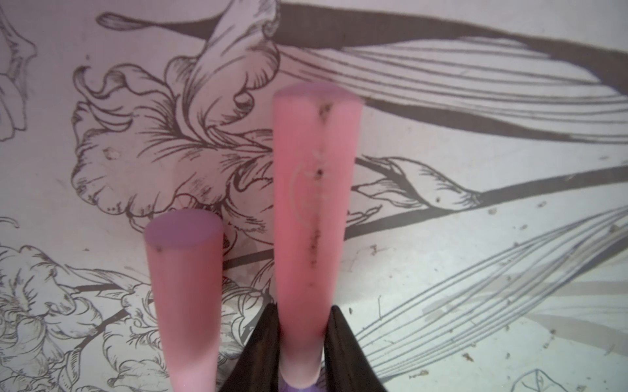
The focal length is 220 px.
<question>I want to know how far pixel [130, 36] is from the camera.</question>
<answer>Roughly 0.072m from the viewpoint.</answer>
<question>Tell me the distance from the viewpoint to pixel [447, 108].</question>
<answer>The depth is 0.070m.</answer>
<question>Pixel [265, 52] — depth?</question>
<answer>Close to 0.070m.</answer>
<question>For this photo, is pixel [118, 89] or pixel [155, 341] closer to the camera?</question>
<answer>Pixel [118, 89] sits closer.</answer>
<question>Tell me the distance from the viewpoint to pixel [367, 343].</question>
<answer>I'd estimate 0.102m.</answer>
